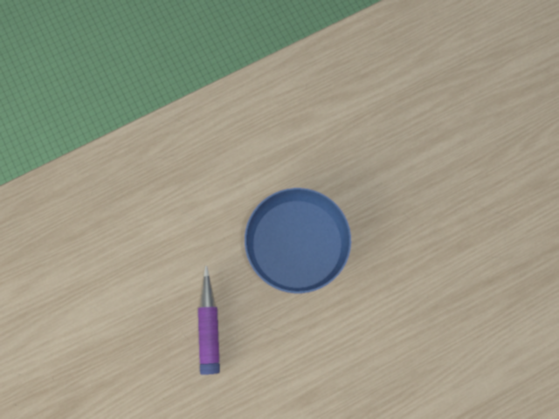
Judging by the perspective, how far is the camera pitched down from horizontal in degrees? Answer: 77 degrees
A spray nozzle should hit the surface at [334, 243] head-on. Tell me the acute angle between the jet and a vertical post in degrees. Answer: 0 degrees
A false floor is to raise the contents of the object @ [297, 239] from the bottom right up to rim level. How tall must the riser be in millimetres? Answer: 22 mm
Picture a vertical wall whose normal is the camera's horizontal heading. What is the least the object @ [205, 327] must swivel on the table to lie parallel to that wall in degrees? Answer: 86 degrees
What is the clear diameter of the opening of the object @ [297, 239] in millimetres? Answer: 86 mm
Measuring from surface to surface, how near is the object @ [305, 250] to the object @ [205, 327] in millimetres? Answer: 37 mm
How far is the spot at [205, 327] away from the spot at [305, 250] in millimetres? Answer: 106 mm
